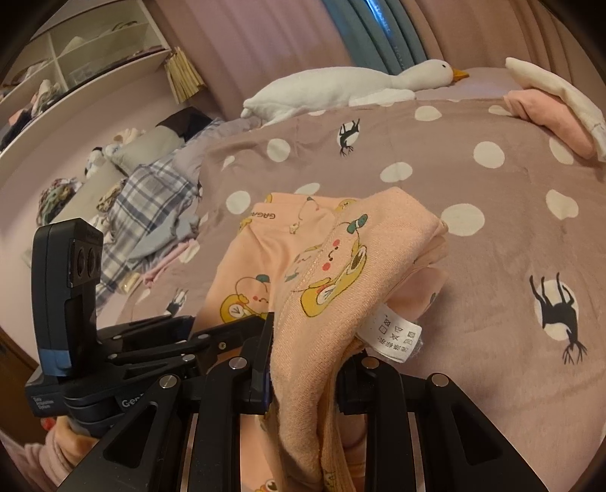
Of the two, the spot at (109, 323) and the spot at (344, 400), the one nearest the camera is the spot at (344, 400).
Of the two, the spot at (292, 120) and the spot at (146, 382), the one nearest the camera is the spot at (146, 382).
Of the two, the spot at (314, 405) and the spot at (150, 148), the one nearest the camera is the spot at (314, 405).
From the viewpoint of this photo, the spot at (247, 311) is 16.3 cm away.
As the crow flies, the spot at (247, 311) to the spot at (344, 400) is 11.2 cm.
The Euclidean distance from the spot at (150, 148) to the spot at (146, 382) measures 139.1 cm.
